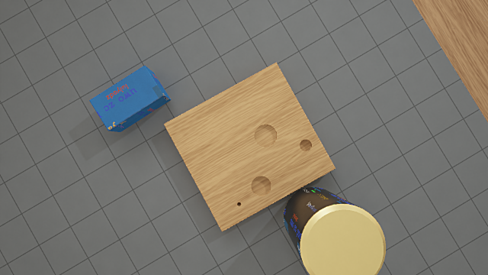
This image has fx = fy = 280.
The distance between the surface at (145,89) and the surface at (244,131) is 0.124 m.
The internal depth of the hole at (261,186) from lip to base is 0.006 m.
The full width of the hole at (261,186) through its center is 0.024 m.
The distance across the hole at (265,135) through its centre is 0.027 m.
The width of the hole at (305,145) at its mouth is 0.015 m.
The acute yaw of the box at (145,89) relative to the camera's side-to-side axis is 33°.
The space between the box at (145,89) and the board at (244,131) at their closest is 0.024 m.
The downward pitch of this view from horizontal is 88°.
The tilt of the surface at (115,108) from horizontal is 0°.
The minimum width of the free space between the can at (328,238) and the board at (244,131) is 0.005 m.
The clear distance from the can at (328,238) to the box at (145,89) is 0.192 m.
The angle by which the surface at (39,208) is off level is 0°.
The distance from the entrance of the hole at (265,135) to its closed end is 0.004 m.
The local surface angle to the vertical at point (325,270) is 90°.
